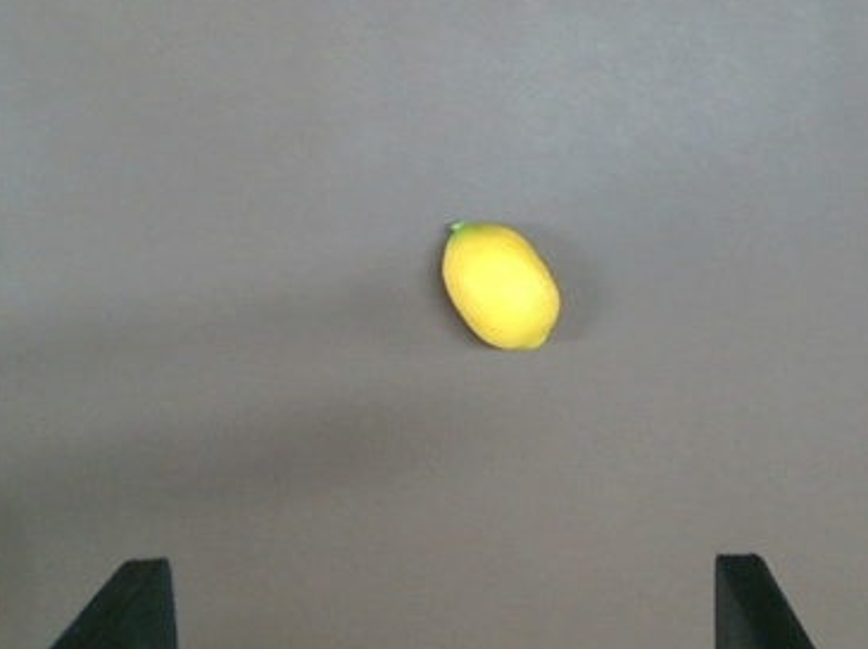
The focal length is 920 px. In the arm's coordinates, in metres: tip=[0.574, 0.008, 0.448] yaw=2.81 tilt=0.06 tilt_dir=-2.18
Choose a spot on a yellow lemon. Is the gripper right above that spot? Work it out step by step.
Yellow lemon: at (498, 284)
Spot straight below the gripper: (473, 295)
Gap right in the picture ≈ 0.015 m
Gap up in the picture ≈ 0.007 m
Picture right, in the arm's axes = (cos(yaw), sin(yaw)) = (cos(2.81), sin(2.81)) = (-0.946, 0.326)
Picture up, in the arm's axes = (-sin(yaw), cos(yaw)) = (-0.326, -0.946)
Move = gap right × picture right + gap up × picture up = 0.015 × (-0.946, 0.326) + 0.007 × (-0.326, -0.946) = (-0.016, -0.002) m
Goal = tip + move = (0.574, 0.008) + (-0.016, -0.002) = (0.558, 0.006) m
Distance to move = √((-0.016)² + (-0.002)²) = 0.016 m
Lined up (within 0.02 m)? 0.016 < 0.02, so yes
